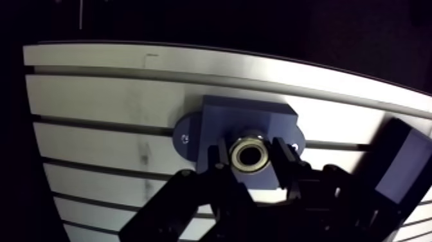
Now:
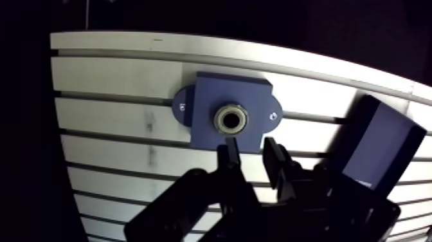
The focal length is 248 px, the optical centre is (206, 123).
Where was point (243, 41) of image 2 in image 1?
[261, 57]
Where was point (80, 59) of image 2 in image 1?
[60, 78]
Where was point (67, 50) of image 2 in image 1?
[45, 67]
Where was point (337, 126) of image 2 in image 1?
[360, 153]
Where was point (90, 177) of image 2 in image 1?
[79, 210]
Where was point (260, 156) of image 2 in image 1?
[274, 190]
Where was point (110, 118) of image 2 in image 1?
[98, 148]
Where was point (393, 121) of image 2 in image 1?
[417, 145]
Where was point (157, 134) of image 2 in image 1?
[154, 167]
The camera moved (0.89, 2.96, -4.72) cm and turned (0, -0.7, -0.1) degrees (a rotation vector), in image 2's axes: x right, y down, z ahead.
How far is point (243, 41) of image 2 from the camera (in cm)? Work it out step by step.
In image 1: (261, 57)
Lens distortion: small
Corrected for the turn = (261, 57) rotated by (0, 0.7, 0.1) degrees = (264, 57)
Parallax in x = 264 - 243 = 21 px
Pixels from centre = 264 - 206 = 58 px
Depth = (focal length * move right - pixels from centre * move ahead) / parallax = (248 * 0.89 - 58 * (-4.72)) / 21 = (220.72 - (-273.76)) / 21 = 494.48 / 21 = 23.5 cm
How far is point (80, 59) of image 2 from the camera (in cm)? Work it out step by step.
In image 1: (60, 78)
Lens distortion: too large to triangulate
Estimated depth: about 24.1 cm
